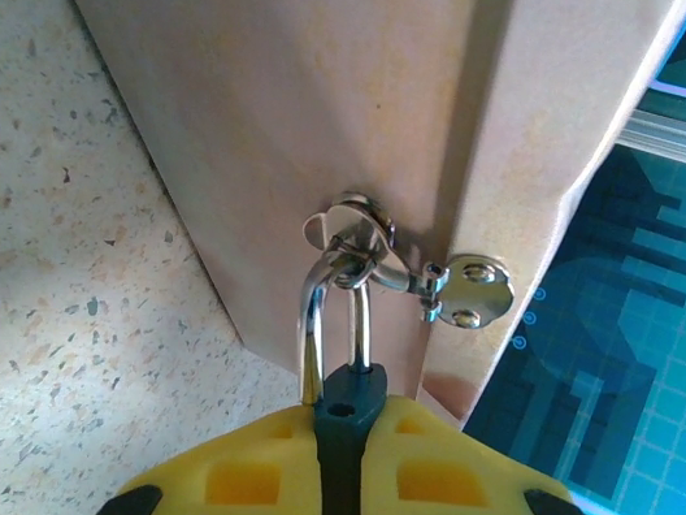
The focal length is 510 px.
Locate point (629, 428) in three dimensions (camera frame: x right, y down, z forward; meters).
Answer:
(0.365, 0.217, 0.650)

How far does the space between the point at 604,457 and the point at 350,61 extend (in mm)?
729

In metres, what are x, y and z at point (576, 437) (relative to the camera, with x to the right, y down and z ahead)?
(0.301, 0.233, 0.661)

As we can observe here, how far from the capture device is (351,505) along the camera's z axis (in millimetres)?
75

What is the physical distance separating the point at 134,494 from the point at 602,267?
0.748 meters

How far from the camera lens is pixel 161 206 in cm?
12.7

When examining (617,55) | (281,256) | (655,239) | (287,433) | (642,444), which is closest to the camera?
(617,55)

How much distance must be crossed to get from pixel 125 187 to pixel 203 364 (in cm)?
8.4

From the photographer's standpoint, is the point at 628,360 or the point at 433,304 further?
the point at 628,360

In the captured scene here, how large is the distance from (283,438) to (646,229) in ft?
2.495

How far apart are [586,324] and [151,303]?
67.6cm

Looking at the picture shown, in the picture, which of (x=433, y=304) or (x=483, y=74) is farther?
(x=433, y=304)

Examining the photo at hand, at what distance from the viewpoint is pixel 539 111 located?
0.055m

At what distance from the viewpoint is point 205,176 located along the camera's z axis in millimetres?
105

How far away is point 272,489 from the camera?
0.074 metres

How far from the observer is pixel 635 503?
24.81 inches

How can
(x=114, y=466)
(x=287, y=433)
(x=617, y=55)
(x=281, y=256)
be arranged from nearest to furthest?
(x=617, y=55) < (x=287, y=433) < (x=281, y=256) < (x=114, y=466)

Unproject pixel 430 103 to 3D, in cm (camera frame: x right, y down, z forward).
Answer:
(1.1, -1.9, 6.2)

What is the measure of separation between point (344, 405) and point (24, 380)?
74mm

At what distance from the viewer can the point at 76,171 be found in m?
0.099

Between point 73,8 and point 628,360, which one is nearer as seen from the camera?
point 73,8

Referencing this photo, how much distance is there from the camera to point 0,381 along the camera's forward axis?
102 millimetres

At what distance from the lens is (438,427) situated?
0.081 meters
